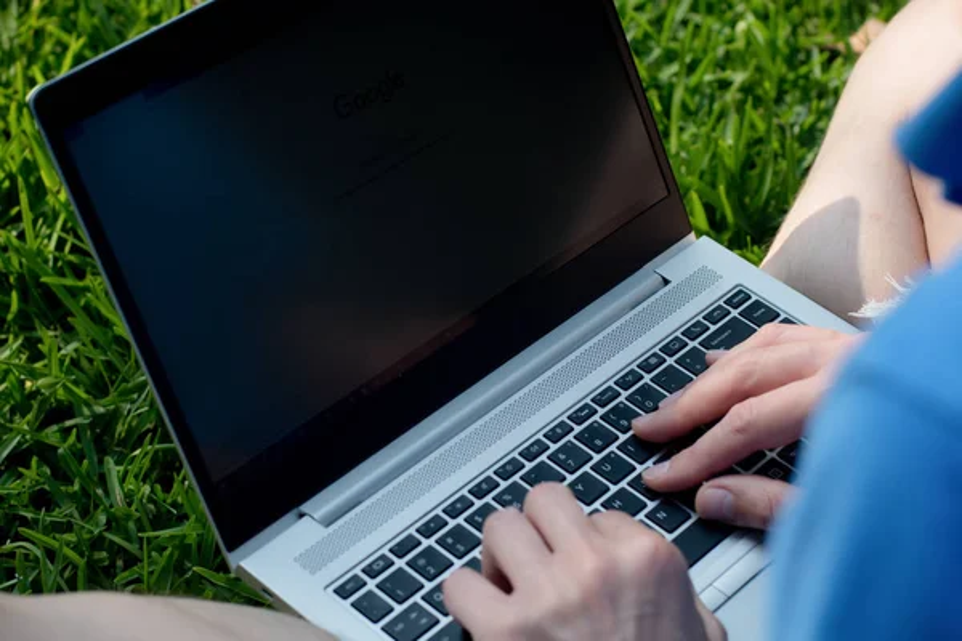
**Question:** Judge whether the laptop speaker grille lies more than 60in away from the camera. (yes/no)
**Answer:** no

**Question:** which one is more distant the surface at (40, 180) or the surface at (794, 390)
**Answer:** surface at (40, 180)

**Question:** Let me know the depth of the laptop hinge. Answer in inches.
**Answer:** 39.2

